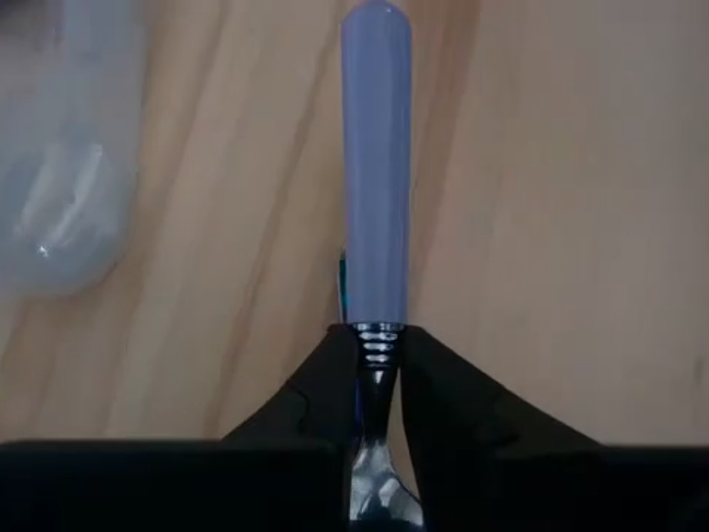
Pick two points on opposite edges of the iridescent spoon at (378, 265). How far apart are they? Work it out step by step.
Actual span ≈ 1.3 cm
Opposite edges: (347, 266), (406, 265)
Span in pixels = √((406 − 347)² + (266 − 265)²) = 59 px
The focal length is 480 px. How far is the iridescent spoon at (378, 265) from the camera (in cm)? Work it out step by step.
Depth = focal length × actual span / span in pixels = 480 × 1.3 / 59 = 10.6 cm
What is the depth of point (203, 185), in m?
0.155
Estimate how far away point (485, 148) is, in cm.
16.4
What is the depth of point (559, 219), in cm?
15.9
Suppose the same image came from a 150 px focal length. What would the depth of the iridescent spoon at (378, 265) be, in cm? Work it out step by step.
Depth = focal length × actual span / span in pixels = 150 × 1.3 / 59 = 3.3 cm
